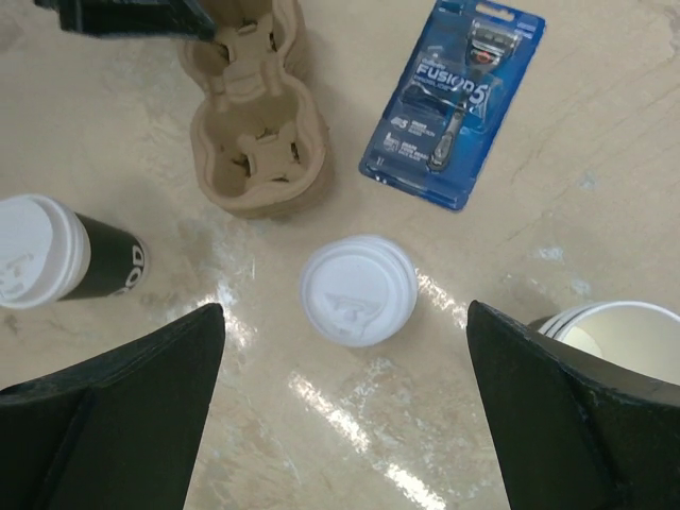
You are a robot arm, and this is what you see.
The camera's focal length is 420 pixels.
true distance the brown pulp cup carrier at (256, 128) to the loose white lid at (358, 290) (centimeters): 16.7
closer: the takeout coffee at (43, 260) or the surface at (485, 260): takeout coffee at (43, 260)
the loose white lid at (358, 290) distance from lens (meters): 0.358
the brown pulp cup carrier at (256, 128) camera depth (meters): 0.364
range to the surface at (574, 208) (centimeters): 36.0
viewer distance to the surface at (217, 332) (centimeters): 14.0
